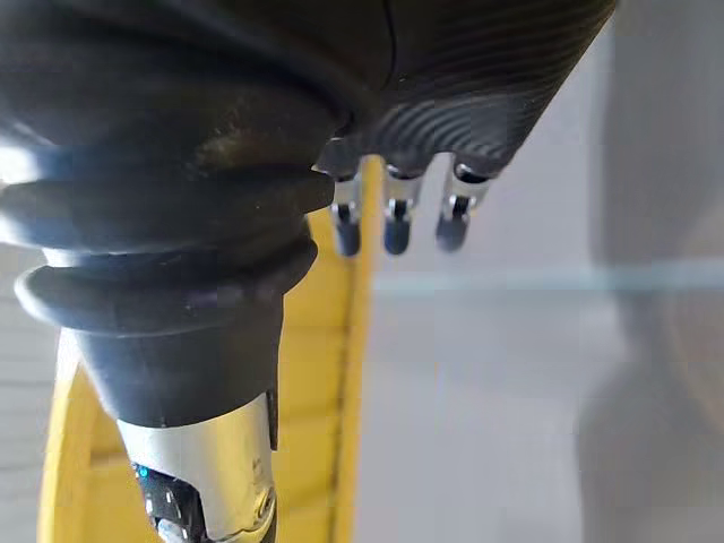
[request] Give me the range from the camera to point (376, 122).
[reply] about 0.083 m
[request] Find the distance between point (304, 94) and the camera.
[reply] about 0.058 m
[request] Find the distance between point (151, 414) and the camera.
[reply] about 0.072 m
[request] Can you tell how far point (158, 436) is from the camera?
[reply] about 0.076 m
[request] Distance of point (446, 145) from the lens?
[reply] about 0.100 m
